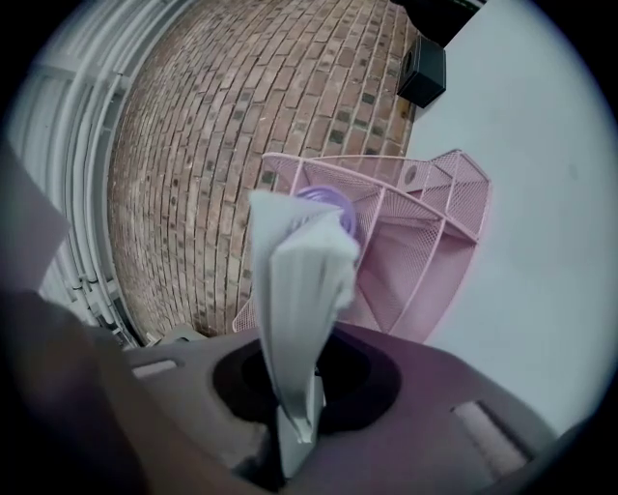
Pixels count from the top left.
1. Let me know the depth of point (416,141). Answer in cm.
31.5 cm
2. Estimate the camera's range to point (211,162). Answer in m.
0.429 m
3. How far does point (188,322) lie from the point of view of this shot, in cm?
68.6 cm
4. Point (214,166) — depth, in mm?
433 mm
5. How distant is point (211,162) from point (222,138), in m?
0.094 m
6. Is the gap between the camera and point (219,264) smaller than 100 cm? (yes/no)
yes
